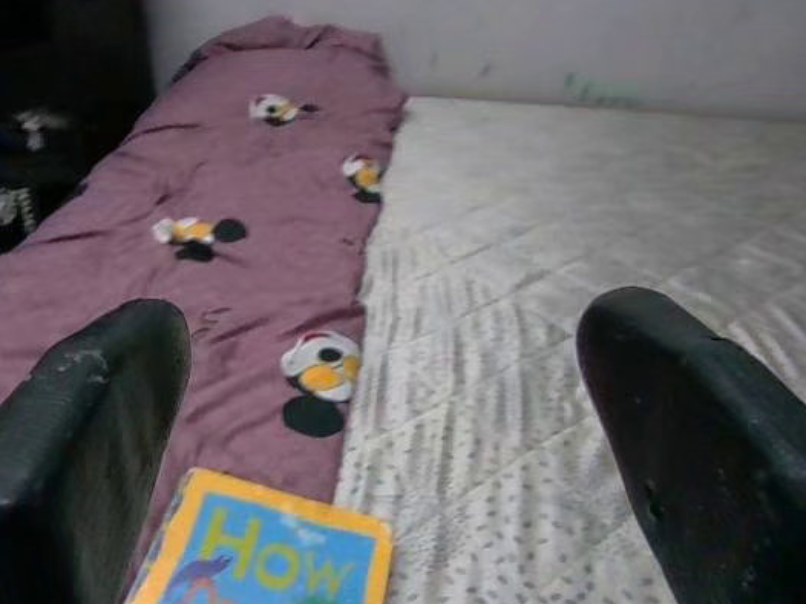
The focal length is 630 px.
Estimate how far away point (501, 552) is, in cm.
46.6
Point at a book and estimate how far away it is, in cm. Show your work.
Location: (256, 587)
Edges: (144, 564), (389, 564)
Apparent size = 389 - 144 = 245 px
Actual size ≈ 16.4 cm
Distance = focal length × actual size / apparent size = 630 × 16.4 / 245 = 42.2 cm
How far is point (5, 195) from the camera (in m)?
1.179
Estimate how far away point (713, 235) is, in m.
0.897
